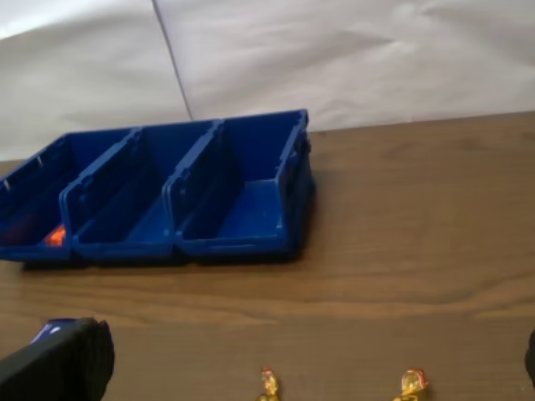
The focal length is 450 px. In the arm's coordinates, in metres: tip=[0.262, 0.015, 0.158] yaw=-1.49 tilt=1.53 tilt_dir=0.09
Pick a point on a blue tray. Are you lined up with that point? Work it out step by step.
Blue tray: pixel (148, 188)
Where the gripper would land if lowered vertically: below the picture
Gap right in the picture ≈ -0.228 m
Gap up in the picture ≈ 0.355 m
Picture right, in the arm's axes = (cos(yaw), sin(yaw)) = (cos(-1.49), sin(-1.49)) = (0.081, -0.997)
Picture up, in the arm's axes = (-sin(yaw), cos(yaw)) = (0.997, 0.081)
Move = gap right × picture right + gap up × picture up = -0.228 × (0.081, -0.997) + 0.355 × (0.997, 0.081) = (0.335, 0.256) m
Goal = tip + move = (0.262, 0.015) + (0.335, 0.256) = (0.597, 0.271) m
Length of the move = √(0.335² + 0.256²) = 0.422 m
Lined up (within 0.02 m)? 0.422 ≥ 0.02, so no
